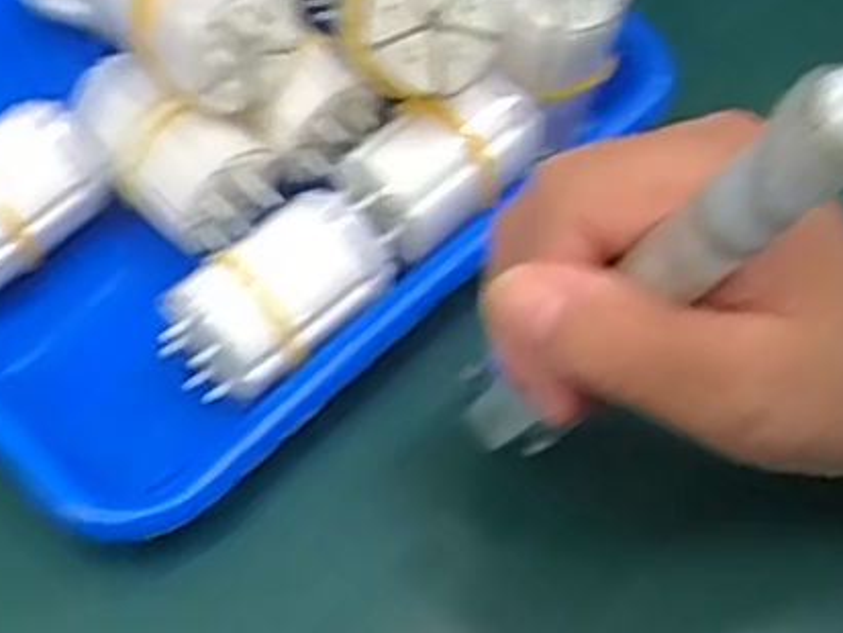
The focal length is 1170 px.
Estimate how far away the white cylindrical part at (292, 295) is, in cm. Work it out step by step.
Edge pixels: (185, 384), (382, 236)
True span ≈ 7.0 cm
Span in pixels = √((382 - 185)² + (384 - 236)²) = 246 px
Distance = focal length · true span / span in pixels = 1170 · 7.0 / 246 = 33.3 cm
